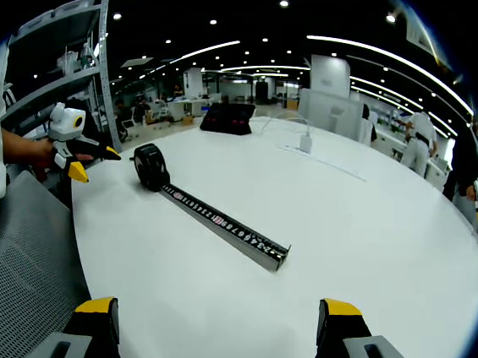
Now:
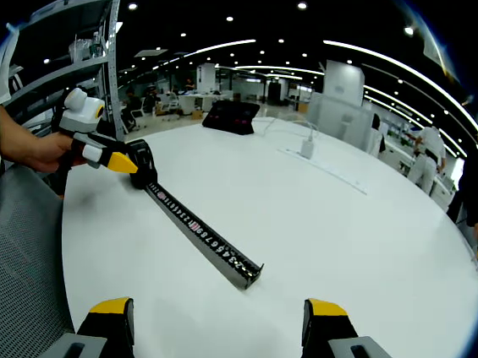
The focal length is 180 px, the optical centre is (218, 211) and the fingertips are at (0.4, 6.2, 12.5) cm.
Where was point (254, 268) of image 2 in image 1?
[282, 250]
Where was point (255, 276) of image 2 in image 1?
[284, 257]
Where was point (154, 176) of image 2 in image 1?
[167, 179]
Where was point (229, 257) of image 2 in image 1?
[257, 243]
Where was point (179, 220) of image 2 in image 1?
[202, 216]
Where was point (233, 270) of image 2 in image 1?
[263, 254]
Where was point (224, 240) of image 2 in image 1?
[250, 229]
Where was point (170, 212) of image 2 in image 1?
[191, 210]
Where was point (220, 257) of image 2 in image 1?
[249, 245]
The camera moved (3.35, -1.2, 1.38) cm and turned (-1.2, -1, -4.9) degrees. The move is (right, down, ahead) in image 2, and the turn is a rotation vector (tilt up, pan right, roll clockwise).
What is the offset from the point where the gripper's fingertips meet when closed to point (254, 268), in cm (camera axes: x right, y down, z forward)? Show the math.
Same point in image 1: (282, 250)
Lens distortion: too large to triangulate
Depth by eye ~ 17.5 cm
Right of the camera ~ 3.6 cm
Down from the camera ~ 5.9 cm
Offset = (right, down, depth) - fingertips = (3.6, 5.9, 17.5) - (0.4, 6.2, 12.5) = (3.2, -0.3, 5.0) cm
Between the fingers? no
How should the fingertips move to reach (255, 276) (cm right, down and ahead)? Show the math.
Same point in image 1: (284, 257)
Lens distortion: too large to triangulate
Depth by eye ~ 16.9 cm
Right of the camera ~ 3.7 cm
Down from the camera ~ 6.5 cm
Offset = (right, down, depth) - fingertips = (3.7, 6.5, 16.9) - (0.4, 6.2, 12.5) = (3.3, 0.3, 4.4) cm
Between the fingers? no
